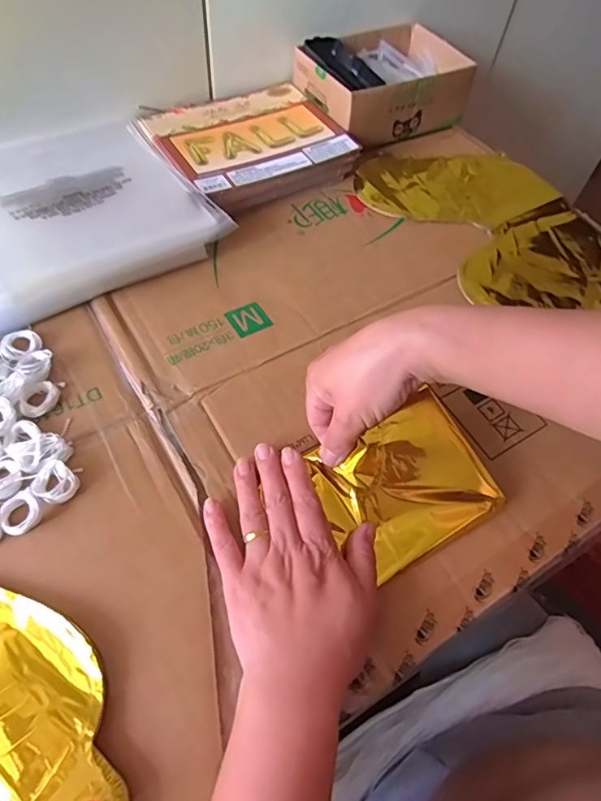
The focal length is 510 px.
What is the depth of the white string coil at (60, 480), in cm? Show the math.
Opposite edges: (68, 467), (41, 500)
Actual size ≈ 3.0 cm
Size in pixels = √((68 - 41)² + (500 - 467)²) = 43 px
Depth = focal length · actual size / size in pixels = 510 · 3.0 / 43 = 35.6 cm
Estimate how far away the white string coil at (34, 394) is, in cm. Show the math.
Opposite edges: (23, 416), (55, 384)
Actual size ≈ 3.4 cm
Size in pixels = √((55 - 23)² + (416 - 384)²) = 45 px
Depth = focal length · actual size / size in pixels = 510 · 3.4 / 45 = 38.5 cm
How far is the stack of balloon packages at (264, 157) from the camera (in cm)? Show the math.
Opposite edges: (140, 121), (361, 150)
Actual size ≈ 24.8 cm
Size in pixels = √((361 - 140)² + (150 - 121)²) = 223 px
Depth = focal length · actual size / size in pixels = 510 · 24.8 / 223 = 56.7 cm
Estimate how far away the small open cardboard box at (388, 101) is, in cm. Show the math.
Opposite edges: (307, 98), (476, 66)
Actual size ≈ 20.8 cm
Size in pixels = √((476 - 307)² + (98 - 66)²) = 172 px
Depth = focal length · actual size / size in pixels = 510 · 20.8 / 172 = 61.7 cm
